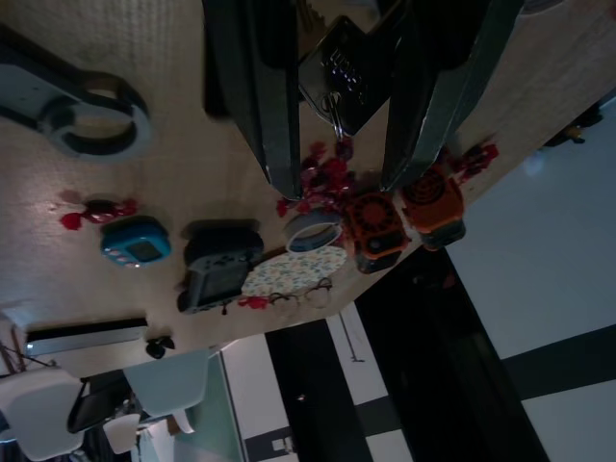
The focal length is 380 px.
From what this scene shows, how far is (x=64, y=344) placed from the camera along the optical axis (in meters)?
0.589

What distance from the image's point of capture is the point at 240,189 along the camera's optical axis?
0.387m

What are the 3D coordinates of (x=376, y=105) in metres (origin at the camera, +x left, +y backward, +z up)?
(-0.018, -0.099, 0.034)

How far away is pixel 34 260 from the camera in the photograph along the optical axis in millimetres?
367

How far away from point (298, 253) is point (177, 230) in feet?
0.620

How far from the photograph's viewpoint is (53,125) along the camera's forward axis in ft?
0.718

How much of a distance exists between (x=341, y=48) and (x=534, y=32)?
12.07 inches

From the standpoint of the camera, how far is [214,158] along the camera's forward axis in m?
0.332

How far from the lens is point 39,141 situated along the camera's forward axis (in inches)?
9.48

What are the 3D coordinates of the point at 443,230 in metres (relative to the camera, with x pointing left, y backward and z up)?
(-0.159, -0.452, 0.007)

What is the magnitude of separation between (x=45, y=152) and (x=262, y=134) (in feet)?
0.797

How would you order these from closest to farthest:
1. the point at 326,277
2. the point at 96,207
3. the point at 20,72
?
the point at 20,72
the point at 96,207
the point at 326,277

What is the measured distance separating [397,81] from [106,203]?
31.7cm

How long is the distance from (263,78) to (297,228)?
0.418 meters

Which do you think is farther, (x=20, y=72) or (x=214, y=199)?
(x=214, y=199)

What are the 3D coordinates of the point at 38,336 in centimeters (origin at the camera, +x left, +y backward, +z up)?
(40.1, -55.3, -14.8)

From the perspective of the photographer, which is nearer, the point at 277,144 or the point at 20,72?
the point at 277,144

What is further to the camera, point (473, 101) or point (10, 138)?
point (10, 138)

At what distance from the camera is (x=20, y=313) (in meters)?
0.472

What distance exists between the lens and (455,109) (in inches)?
2.88

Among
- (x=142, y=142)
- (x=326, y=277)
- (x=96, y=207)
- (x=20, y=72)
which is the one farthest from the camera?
(x=326, y=277)

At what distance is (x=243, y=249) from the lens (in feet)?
1.485

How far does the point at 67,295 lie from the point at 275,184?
0.477 meters
